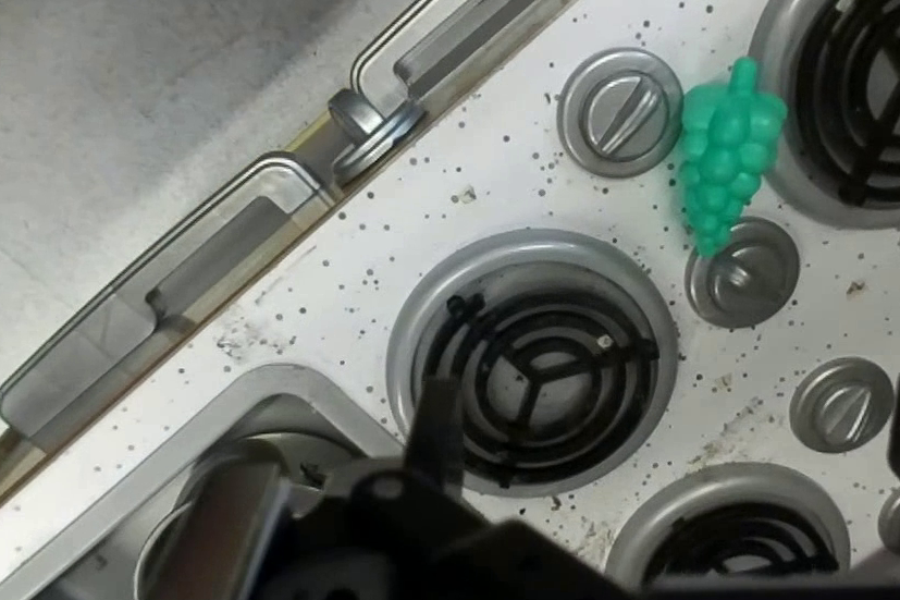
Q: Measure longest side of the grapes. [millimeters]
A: 84 millimetres
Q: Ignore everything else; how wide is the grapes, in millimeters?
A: 40 millimetres
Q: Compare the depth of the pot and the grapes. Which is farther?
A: the pot
